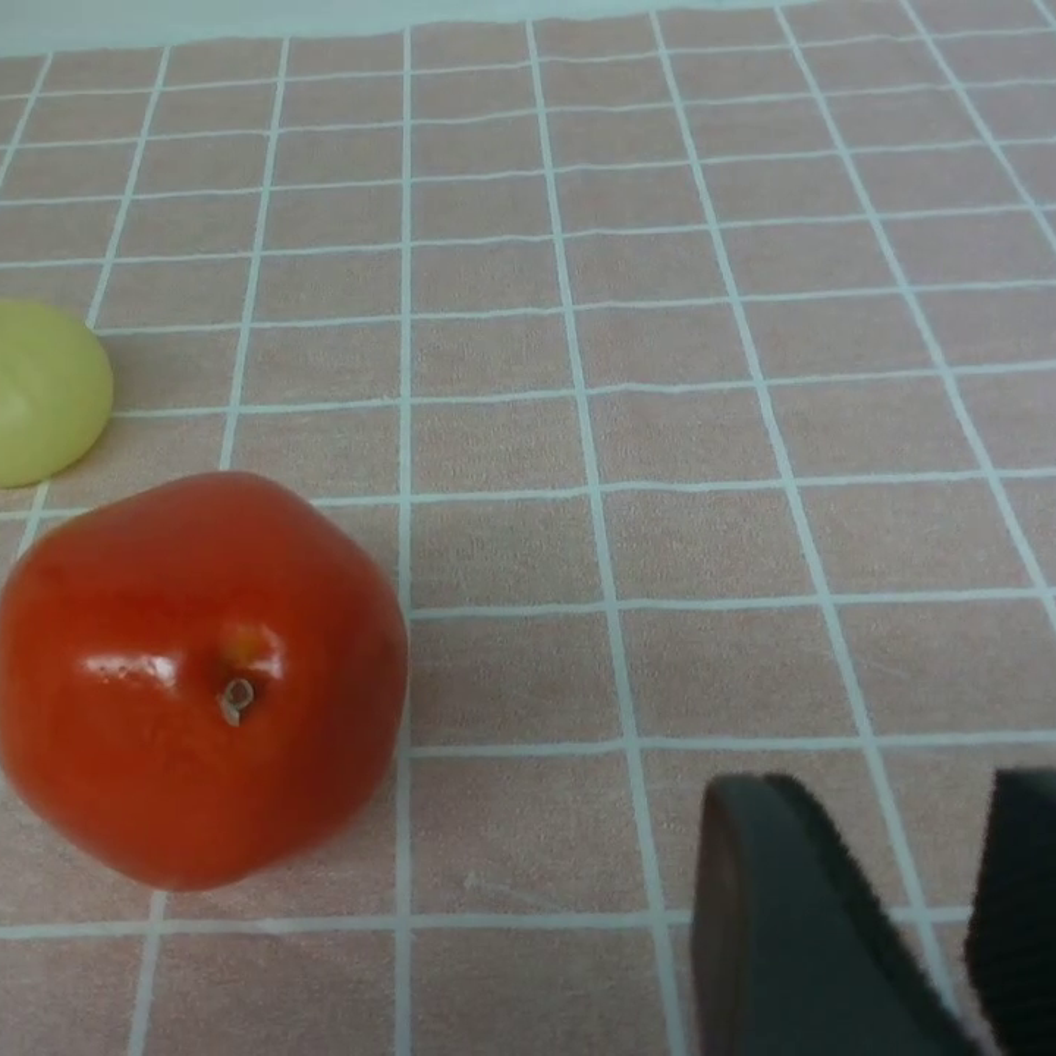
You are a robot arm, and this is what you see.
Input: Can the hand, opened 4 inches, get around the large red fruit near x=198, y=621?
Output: Yes.
